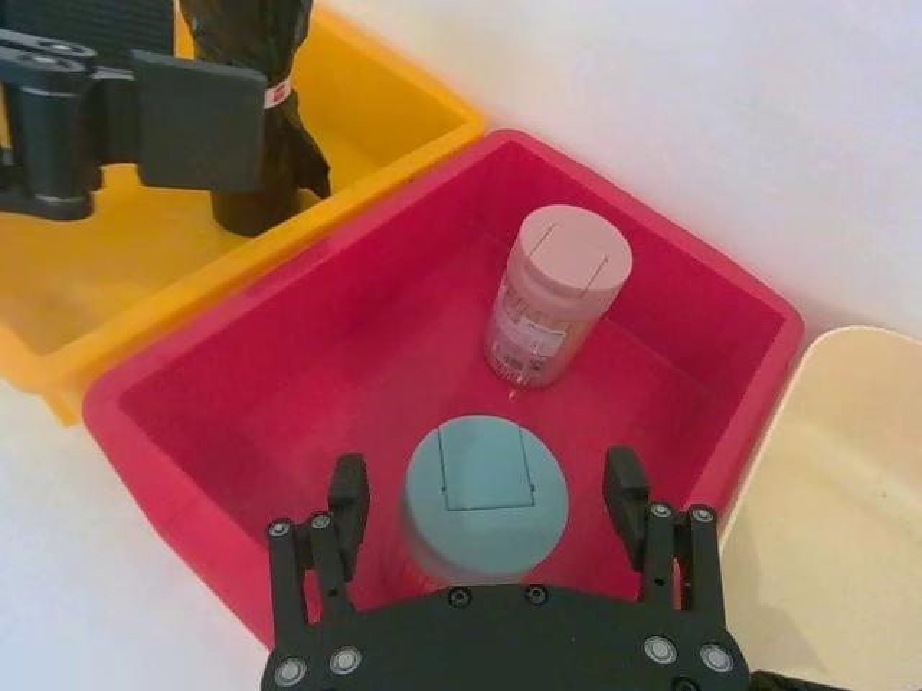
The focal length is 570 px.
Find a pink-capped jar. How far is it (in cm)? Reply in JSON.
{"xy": [556, 294], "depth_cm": 22.7}
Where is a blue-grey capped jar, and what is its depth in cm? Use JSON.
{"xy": [481, 497], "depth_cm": 16.3}
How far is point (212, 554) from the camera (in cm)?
15.6
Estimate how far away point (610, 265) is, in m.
0.231
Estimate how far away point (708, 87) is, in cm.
24.9
